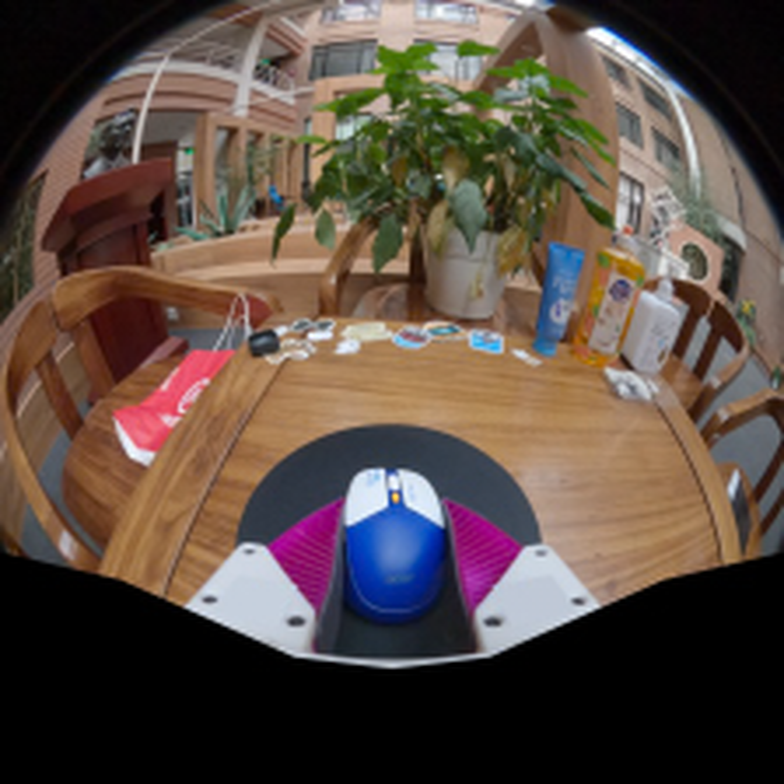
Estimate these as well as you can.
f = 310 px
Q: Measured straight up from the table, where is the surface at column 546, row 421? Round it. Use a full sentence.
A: The surface at column 546, row 421 is 0 inches above the table.
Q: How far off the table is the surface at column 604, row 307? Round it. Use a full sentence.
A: The surface at column 604, row 307 is 4 inches above the table.
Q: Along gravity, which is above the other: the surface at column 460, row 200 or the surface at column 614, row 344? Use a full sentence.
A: Of the surface at column 460, row 200 and the surface at column 614, row 344, the surface at column 460, row 200 is higher.
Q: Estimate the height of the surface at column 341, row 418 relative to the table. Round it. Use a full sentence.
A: Relative to the table, the height of the surface at column 341, row 418 is 0 inches.
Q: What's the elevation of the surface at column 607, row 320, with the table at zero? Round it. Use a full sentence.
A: The surface at column 607, row 320 is 3 inches above the table.
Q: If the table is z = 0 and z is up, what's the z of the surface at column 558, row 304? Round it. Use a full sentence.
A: The surface at column 558, row 304 is 3 inches above the table.
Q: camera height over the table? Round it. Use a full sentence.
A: The lens's height over the table is 8 inches.
